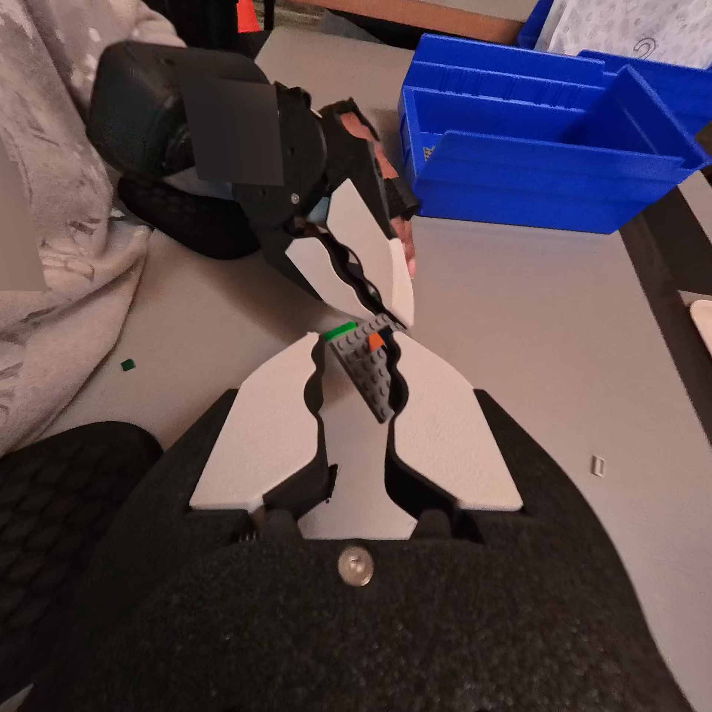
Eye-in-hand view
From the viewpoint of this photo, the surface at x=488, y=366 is 29 centimeters away.
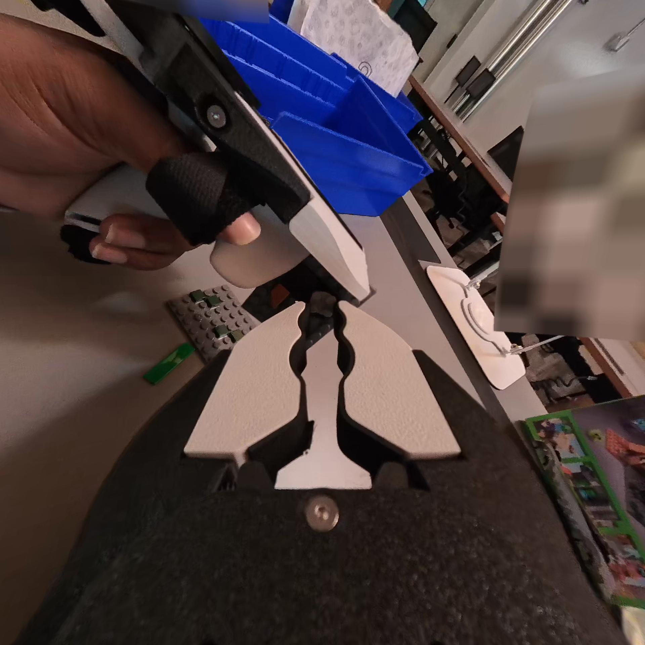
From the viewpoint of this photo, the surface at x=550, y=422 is 36 centimeters away.
